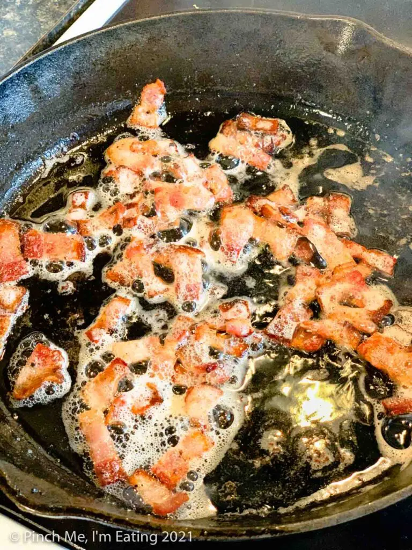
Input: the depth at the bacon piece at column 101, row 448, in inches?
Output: Roughly 14.4 in.
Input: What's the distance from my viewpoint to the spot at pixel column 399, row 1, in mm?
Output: Roughly 511 mm.
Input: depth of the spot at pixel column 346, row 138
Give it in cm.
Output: Roughly 46.7 cm.
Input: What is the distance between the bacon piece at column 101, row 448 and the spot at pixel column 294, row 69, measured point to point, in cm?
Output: Roughly 26.3 cm.
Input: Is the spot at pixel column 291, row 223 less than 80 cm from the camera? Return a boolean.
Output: True
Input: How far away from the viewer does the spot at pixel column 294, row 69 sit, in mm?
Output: Roughly 467 mm.
